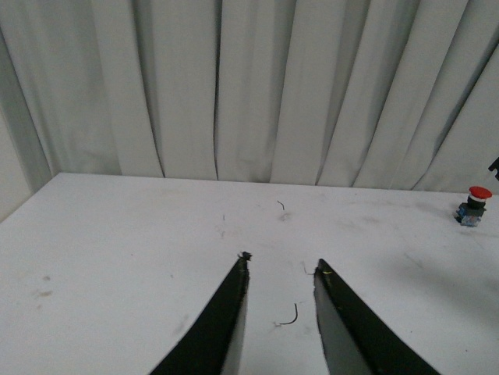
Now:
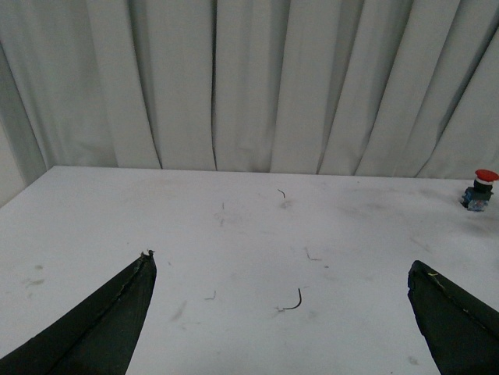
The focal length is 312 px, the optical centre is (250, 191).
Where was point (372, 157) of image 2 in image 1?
[370, 170]
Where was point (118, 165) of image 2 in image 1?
[121, 173]
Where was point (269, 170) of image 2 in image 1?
[269, 181]
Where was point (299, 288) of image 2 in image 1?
[295, 303]
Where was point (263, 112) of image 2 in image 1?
[264, 125]
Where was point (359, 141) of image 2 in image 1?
[357, 154]
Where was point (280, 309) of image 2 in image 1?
[277, 324]
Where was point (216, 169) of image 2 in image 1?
[217, 178]
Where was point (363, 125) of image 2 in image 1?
[362, 139]
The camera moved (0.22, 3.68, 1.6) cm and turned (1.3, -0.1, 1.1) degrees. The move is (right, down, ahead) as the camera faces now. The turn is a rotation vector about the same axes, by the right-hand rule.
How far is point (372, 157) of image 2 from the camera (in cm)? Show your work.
Match in image 1: (370, 170)
Lens distortion: small
Without the rotation = (370, 170) rotated by (-1.3, 0.1, -1.1) degrees = (370, 175)
Parallax in y = 175 - 157 = 18 px
Pixels from centre = 175 - 191 = -16 px
Depth = (focal length × move down - pixels from centre × move ahead) / parallax = (312 × 3.68 - (-16) × 1.6) / 18 = (1148.16 - (-25.6)) / 18 = 1173.76 / 18 = 65.2 cm
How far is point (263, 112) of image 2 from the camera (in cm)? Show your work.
Match in image 1: (264, 125)
Lens distortion: small
Without the rotation = (264, 125) rotated by (-1.3, 0.1, -1.1) degrees = (263, 132)
Parallax in y = 132 - 112 = 20 px
Pixels from centre = 132 - 191 = -59 px
Depth = (focal length × move down - pixels from centre × move ahead) / parallax = (312 × 3.68 - (-59) × 1.6) / 20 = (1148.16 - (-94.4)) / 20 = 1242.56 / 20 = 62.1 cm
